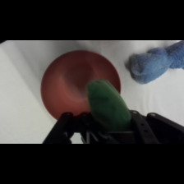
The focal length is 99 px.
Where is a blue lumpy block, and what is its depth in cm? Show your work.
Position in the image: (154, 66)
Opposite edges: (154, 49), (161, 74)
Size in pixels = √((161 − 154)² + (74 − 49)²) = 26 px
Actual size ≈ 6.6 cm
Distance = focal length × actual size ÷ size in pixels = 99 × 6.6 ÷ 26 = 25.1 cm
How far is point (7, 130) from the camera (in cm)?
28.6
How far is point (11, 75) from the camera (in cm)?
24.4
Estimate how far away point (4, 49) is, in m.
0.23
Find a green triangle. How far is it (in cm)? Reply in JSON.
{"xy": [108, 104], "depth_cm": 11.4}
